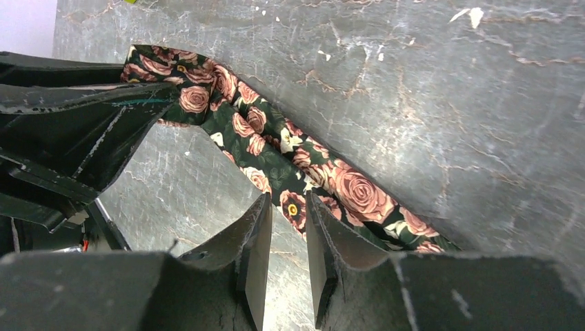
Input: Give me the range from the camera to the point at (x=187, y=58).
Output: 19.9 cm
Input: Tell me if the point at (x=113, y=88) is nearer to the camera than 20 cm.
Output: yes
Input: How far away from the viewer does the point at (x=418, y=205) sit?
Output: 14.6 cm
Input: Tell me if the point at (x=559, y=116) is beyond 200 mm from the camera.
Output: no
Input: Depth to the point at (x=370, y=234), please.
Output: 15.3 cm
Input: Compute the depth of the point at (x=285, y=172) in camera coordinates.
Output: 18.0 cm
